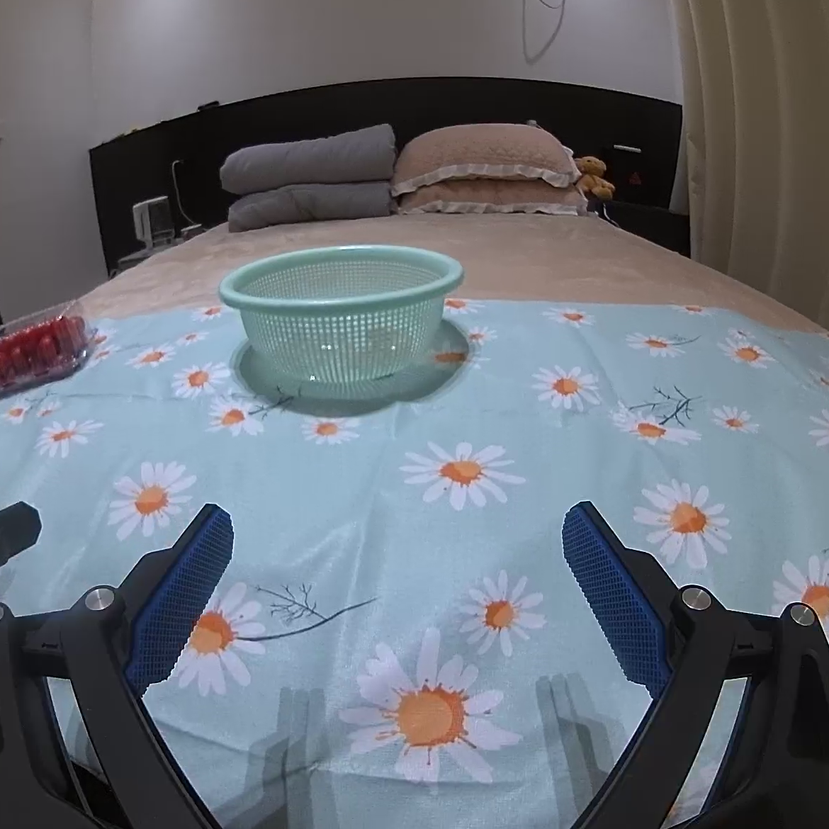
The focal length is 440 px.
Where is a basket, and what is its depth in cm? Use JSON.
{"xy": [336, 312], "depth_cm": 28.0}
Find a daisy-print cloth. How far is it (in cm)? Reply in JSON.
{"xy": [399, 660], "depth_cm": 14.9}
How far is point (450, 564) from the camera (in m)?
0.186
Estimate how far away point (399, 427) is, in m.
0.286
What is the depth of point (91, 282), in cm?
193.8
